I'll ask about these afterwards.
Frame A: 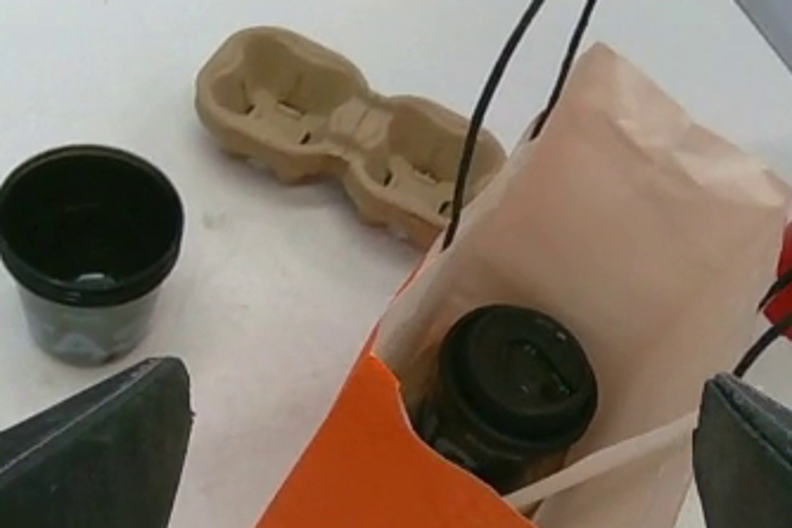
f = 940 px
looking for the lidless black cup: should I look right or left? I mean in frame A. Left
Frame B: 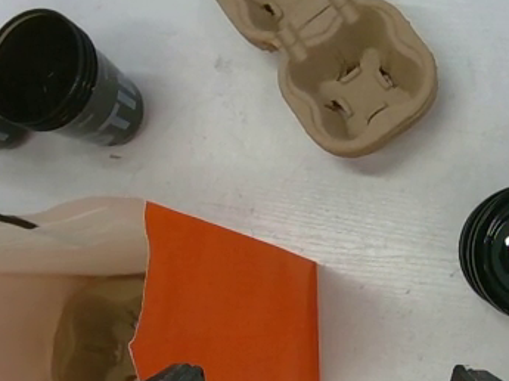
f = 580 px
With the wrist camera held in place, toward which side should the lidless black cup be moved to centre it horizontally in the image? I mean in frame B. Right
